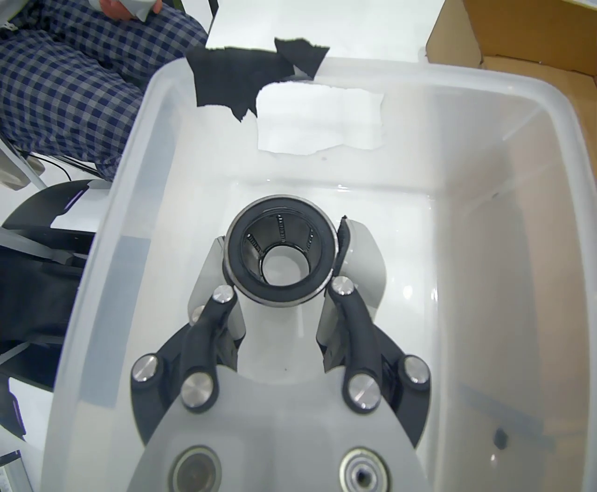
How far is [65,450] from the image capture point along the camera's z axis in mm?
69

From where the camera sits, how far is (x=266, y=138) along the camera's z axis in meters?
0.145

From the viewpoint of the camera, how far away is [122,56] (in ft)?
1.213

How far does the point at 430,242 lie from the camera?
0.168 metres

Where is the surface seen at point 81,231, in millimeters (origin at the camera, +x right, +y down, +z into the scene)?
(-428, -12, 449)

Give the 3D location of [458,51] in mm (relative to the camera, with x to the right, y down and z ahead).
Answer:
(133, -145, 158)

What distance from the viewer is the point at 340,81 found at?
101 mm

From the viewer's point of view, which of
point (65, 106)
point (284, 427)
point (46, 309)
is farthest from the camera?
point (46, 309)

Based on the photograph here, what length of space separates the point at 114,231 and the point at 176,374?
0.200ft

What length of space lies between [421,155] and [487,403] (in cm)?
14.6

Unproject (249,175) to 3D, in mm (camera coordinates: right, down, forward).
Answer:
(-34, -53, 192)

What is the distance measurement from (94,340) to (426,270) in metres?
0.197

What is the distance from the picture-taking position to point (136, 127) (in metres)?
0.100

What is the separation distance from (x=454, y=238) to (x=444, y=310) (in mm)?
52

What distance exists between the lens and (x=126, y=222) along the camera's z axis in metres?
0.092

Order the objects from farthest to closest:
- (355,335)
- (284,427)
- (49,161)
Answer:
(49,161), (355,335), (284,427)

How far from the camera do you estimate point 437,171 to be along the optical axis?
154 mm

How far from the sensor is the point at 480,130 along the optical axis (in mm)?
112

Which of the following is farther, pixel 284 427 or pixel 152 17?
pixel 152 17

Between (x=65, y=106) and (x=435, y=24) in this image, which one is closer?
(x=435, y=24)

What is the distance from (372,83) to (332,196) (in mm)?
94

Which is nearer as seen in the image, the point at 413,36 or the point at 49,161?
the point at 413,36

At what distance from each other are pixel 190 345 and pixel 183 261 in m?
0.124
